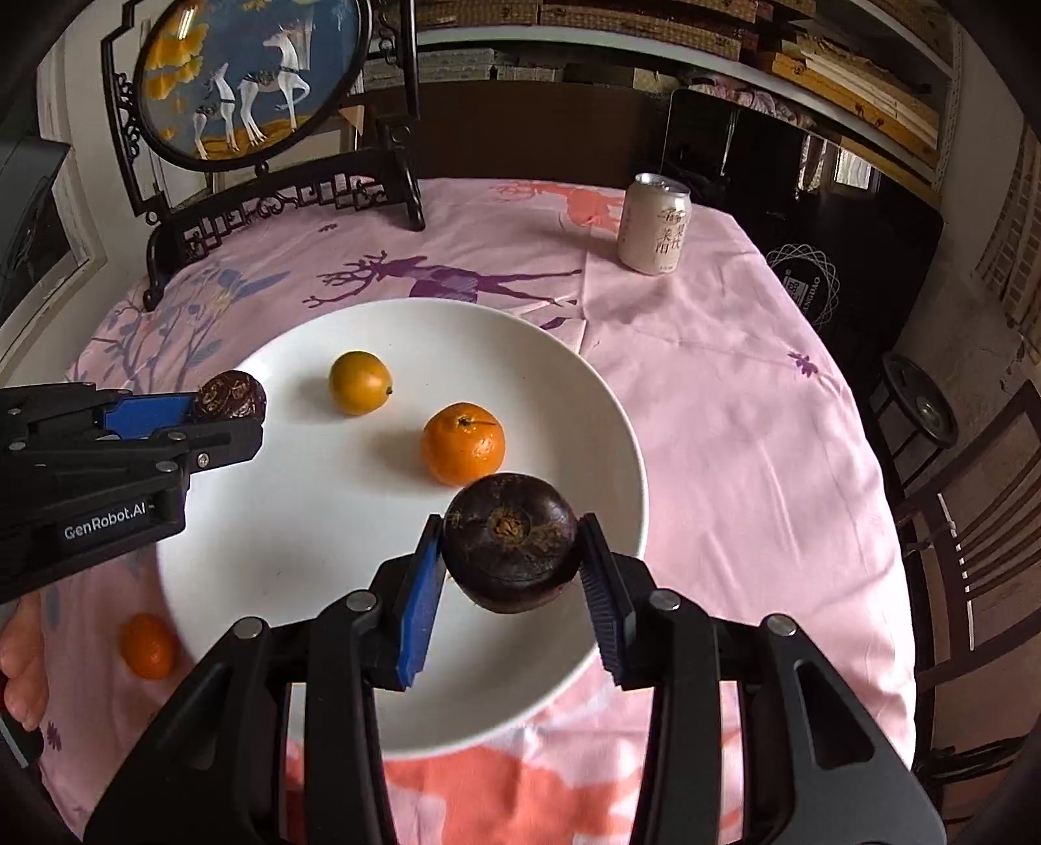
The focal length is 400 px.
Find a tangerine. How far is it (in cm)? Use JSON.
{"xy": [464, 441], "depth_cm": 17.8}
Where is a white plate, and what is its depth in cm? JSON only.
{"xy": [291, 529], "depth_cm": 18.0}
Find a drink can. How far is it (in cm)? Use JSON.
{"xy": [656, 215], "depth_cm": 30.6}
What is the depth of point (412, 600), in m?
0.076
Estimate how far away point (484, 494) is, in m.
0.111
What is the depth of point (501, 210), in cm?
43.7
